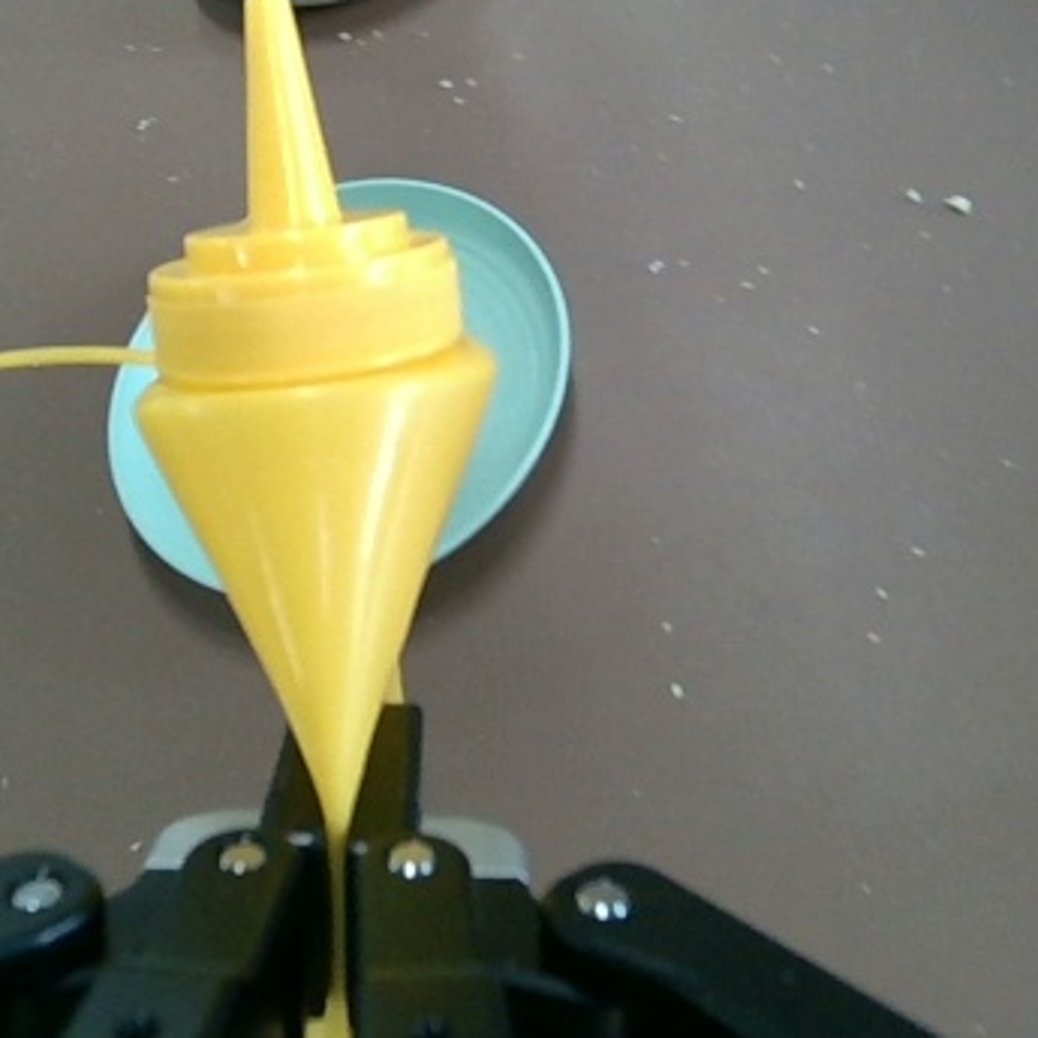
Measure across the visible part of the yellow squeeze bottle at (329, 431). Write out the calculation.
True size ≈ 4.0 cm
Edges: (159, 377), (463, 474)
Size in pixels = √((463 - 159)² + (474 - 377)²) = 319 px
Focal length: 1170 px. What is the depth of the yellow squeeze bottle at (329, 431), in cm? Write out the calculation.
Depth = focal length · true size / size in pixels = 1170 · 4.0 / 319 = 14.7 cm
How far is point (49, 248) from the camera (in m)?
0.600
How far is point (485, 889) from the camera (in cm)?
11.9
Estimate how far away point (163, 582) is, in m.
0.475
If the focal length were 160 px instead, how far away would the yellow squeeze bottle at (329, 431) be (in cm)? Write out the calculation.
Depth = focal length · true size / size in pixels = 160 · 4.0 / 319 = 2.0 cm
